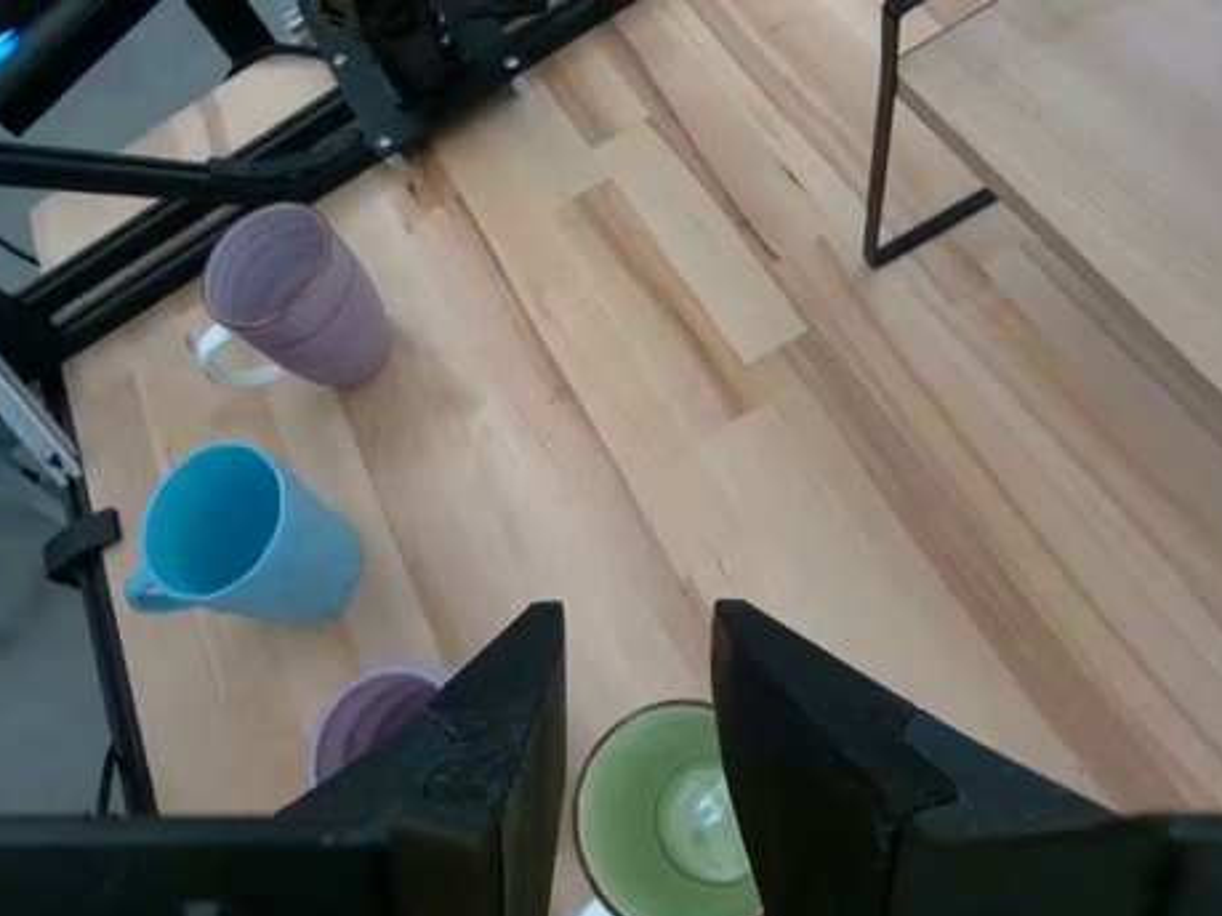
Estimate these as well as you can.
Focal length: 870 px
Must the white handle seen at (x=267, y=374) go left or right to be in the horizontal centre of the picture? right
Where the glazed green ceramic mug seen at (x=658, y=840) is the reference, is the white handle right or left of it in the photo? left
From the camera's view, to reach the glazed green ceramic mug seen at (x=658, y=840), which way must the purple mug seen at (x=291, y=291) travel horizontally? right
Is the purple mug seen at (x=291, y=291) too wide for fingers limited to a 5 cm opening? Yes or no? yes
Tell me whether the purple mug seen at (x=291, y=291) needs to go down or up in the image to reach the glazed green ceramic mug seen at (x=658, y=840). down
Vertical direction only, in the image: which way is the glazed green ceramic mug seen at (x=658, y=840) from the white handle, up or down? down
